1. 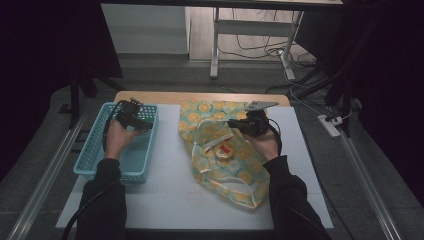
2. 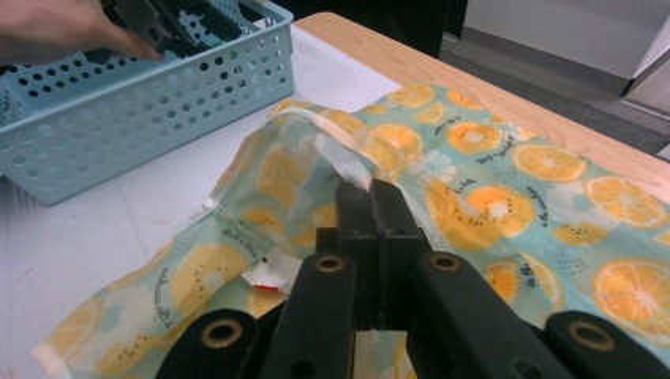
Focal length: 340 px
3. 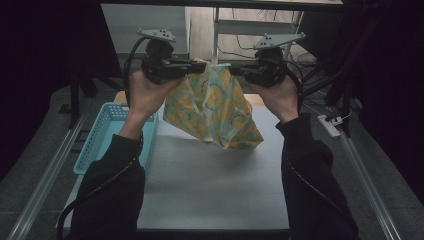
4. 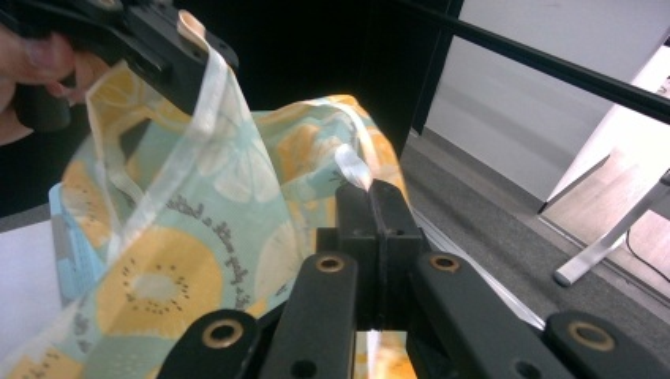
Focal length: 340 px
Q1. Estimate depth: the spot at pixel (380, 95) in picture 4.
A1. The camera is 146.6 cm from the spot at pixel (380, 95) in picture 4.

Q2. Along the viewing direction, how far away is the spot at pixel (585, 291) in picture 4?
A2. 129.8 cm from the camera.

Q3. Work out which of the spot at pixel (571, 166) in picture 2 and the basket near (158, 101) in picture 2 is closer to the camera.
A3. The spot at pixel (571, 166) in picture 2, I think.

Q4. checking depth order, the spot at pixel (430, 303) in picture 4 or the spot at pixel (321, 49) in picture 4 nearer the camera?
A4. The nearer one is the spot at pixel (430, 303) in picture 4.

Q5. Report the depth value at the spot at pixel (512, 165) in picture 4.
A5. It's 166.2 cm away.

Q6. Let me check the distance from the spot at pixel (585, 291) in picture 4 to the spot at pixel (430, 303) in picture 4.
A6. It comes to 159.6 cm.

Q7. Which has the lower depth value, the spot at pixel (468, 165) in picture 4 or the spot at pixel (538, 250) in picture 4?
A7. The spot at pixel (538, 250) in picture 4 is closer.

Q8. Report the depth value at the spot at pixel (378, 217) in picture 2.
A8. It's roughly 8.9 cm from the lens.

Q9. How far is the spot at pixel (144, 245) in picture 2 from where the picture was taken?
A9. It's roughly 26.9 cm from the lens.

